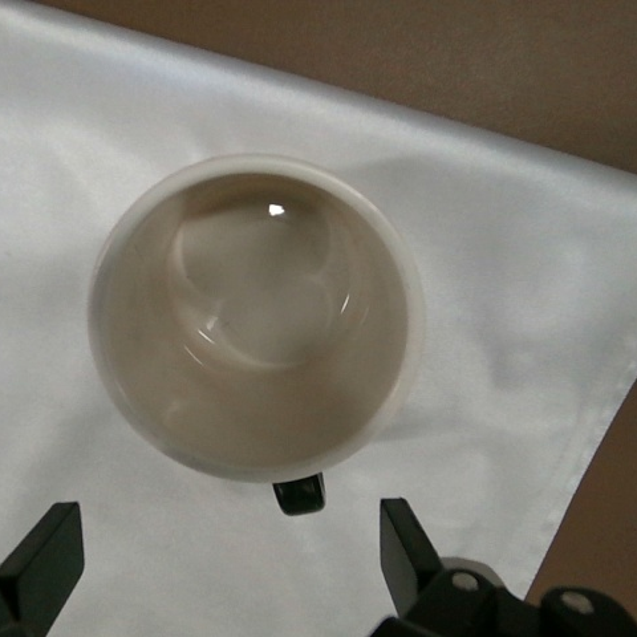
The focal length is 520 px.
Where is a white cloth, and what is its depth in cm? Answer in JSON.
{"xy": [4, 126], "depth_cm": 21.7}
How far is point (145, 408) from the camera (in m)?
0.179
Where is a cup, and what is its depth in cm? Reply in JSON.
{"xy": [258, 305], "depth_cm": 23.1}
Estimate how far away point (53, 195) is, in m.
0.223
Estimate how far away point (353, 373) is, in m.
0.223
